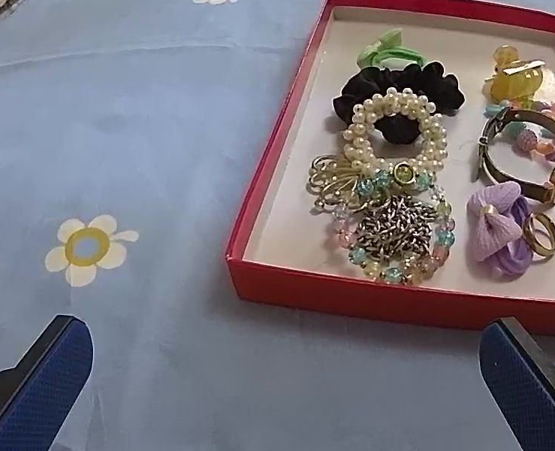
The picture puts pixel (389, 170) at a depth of 0.226 m.
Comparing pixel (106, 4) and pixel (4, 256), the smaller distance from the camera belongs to pixel (4, 256).
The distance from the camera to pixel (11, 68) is 0.362 m.
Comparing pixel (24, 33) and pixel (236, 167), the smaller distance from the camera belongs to pixel (236, 167).
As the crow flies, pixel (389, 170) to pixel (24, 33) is 0.407 m.
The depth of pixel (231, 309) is 0.198 m.
